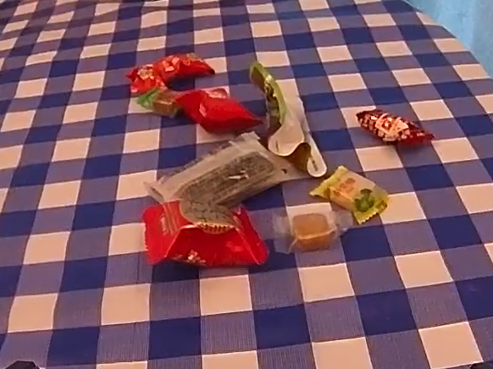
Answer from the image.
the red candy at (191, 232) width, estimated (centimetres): 3
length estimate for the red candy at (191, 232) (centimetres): 6
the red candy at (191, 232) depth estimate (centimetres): 34
